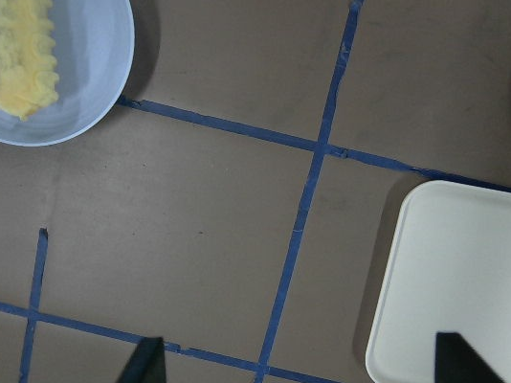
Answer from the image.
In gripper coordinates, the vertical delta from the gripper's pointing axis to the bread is 15.8 cm up.
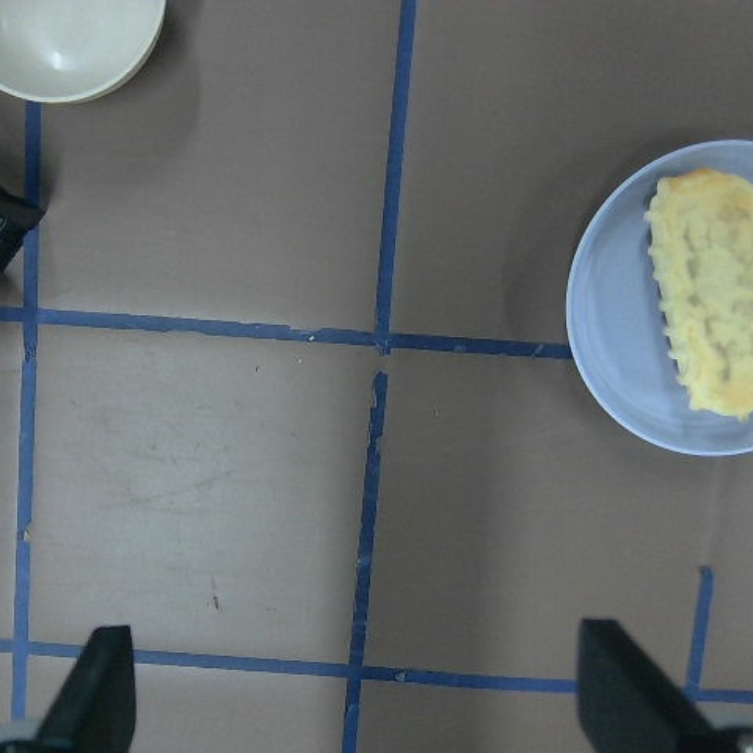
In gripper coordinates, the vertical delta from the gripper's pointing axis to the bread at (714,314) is 6.5 cm up.
